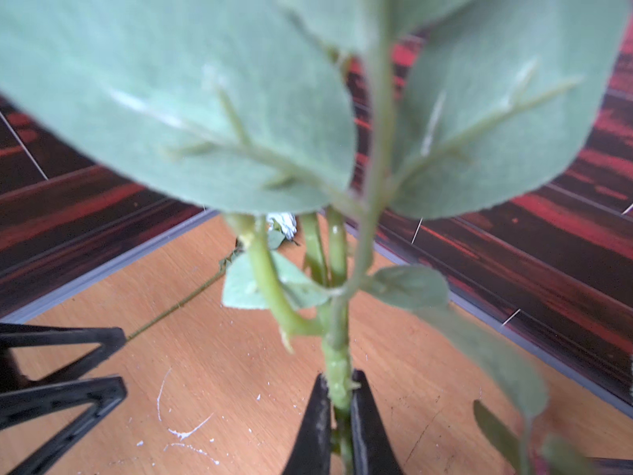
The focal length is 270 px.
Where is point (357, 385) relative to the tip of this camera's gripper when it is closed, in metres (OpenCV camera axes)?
(0.006, -0.007, -0.012)

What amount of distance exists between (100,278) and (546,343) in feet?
2.748

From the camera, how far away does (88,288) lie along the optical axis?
507 millimetres

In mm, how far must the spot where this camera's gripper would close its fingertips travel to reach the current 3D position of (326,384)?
11

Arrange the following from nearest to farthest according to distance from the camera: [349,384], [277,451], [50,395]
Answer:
[349,384], [50,395], [277,451]

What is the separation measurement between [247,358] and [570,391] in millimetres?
533

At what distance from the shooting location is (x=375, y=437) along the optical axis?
2.61 inches

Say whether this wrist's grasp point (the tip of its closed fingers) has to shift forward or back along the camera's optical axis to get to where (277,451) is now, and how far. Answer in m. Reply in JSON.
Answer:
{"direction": "forward", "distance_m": 0.261}

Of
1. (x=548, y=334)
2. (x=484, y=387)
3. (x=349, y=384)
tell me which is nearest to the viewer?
(x=349, y=384)

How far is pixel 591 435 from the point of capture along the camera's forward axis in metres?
0.375

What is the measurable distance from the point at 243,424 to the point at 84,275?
17.14 inches

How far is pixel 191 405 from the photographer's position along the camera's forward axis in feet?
1.278

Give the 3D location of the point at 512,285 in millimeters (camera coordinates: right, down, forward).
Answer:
(350, 80, 452)

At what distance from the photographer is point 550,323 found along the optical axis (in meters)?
0.438

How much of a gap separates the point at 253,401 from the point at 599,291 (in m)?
0.531

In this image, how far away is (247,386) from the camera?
0.407 meters

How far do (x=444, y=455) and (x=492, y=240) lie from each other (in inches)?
12.37

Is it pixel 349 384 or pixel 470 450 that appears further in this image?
pixel 470 450

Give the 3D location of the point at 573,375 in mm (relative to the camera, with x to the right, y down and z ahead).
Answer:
(443, 222, 431)

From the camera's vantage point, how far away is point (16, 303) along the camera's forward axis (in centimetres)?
49.6

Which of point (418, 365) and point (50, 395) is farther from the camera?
point (418, 365)

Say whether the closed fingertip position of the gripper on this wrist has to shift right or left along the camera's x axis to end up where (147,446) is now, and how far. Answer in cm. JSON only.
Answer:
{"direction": "left", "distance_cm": 22.3}

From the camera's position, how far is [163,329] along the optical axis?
46.2 cm

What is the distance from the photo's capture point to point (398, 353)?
17.66 inches

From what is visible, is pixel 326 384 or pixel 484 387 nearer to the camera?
pixel 326 384

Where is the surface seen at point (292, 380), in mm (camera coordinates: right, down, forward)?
(-35, 206, 416)

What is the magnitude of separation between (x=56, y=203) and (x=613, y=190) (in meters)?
0.830
